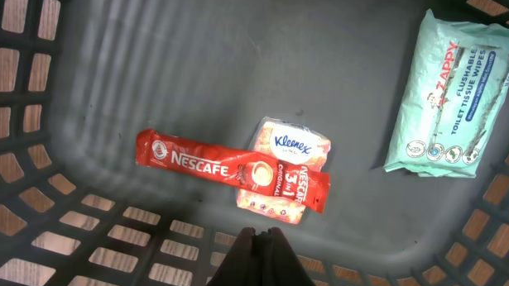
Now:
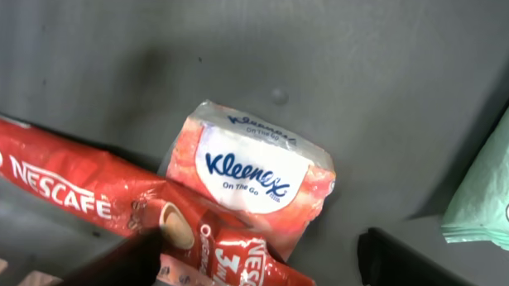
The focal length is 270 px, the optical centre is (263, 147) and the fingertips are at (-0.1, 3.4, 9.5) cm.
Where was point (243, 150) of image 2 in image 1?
[290, 133]
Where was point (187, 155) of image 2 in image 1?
[265, 139]
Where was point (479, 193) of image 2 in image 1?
[395, 145]
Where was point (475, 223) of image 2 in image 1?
[396, 159]
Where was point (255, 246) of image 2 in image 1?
[302, 169]
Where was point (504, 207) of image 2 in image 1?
[404, 149]
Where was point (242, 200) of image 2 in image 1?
[291, 158]
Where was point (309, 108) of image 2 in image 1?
[313, 115]
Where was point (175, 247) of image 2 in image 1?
[261, 186]
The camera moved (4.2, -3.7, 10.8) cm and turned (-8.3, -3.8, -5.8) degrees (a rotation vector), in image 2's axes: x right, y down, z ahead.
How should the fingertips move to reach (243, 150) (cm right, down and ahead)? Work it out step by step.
Match in image 1: (290, 133)
Lens distortion: small
With the camera's turn undone = (290, 133) rotated by (8.3, 3.8, 5.8) degrees = (312, 97)
Shift in x = 312 - 243 = 69 px
Pixels from centre = 312 - 263 = 49 px
Depth = (focal length * move right - pixels from centre * move ahead) / shift = (270 * 4.2 - 49 * 10.8) / 69 = (1134 - 529.2) / 69 = 604.8 / 69 = 8.8 cm
Right of the camera = (x - centre x) * depth / focal length = (243 - 263) * 8.8 / 270 = -0.7 cm
Down from the camera = (y - centre y) * depth / focal length = (150 - 147) * 8.8 / 270 = 0.1 cm
Offset = (right, down, depth) - fingertips = (-0.7, 0.1, 8.8) - (-0.1, 3.4, 9.5) = (-0.6, -3.3, -0.7) cm
Between the fingers? no
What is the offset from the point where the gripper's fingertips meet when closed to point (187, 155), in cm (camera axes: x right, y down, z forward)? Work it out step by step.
Match in image 1: (265, 139)
Lens distortion: small
With the camera's turn undone = (265, 139) rotated by (8.3, 3.8, 5.8) degrees = (286, 101)
Shift in x = 286 - 187 = 99 px
Pixels from centre = 286 - 263 = 23 px
Depth = (focal length * move right - pixels from centre * move ahead) / shift = (270 * 4.2 - 23 * 10.8) / 99 = (1134 - 248.4) / 99 = 885.6 / 99 = 8.9 cm
Right of the camera = (x - centre x) * depth / focal length = (187 - 263) * 8.9 / 270 = -2.5 cm
Down from the camera = (y - centre y) * depth / focal length = (155 - 147) * 8.9 / 270 = 0.3 cm
Offset = (right, down, depth) - fingertips = (-2.5, 0.3, 8.9) - (-0.1, 3.4, 9.5) = (-2.4, -3.1, -0.6) cm
Between the fingers? no
